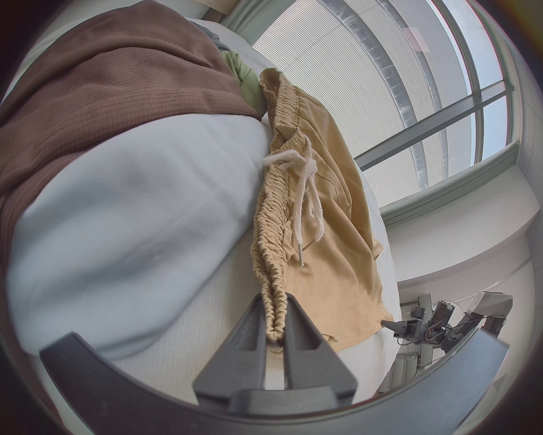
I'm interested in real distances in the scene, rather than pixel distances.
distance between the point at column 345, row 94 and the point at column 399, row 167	909 mm
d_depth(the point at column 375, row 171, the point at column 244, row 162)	1139 mm
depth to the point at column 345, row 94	823 mm
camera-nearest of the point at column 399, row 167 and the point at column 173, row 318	the point at column 173, row 318
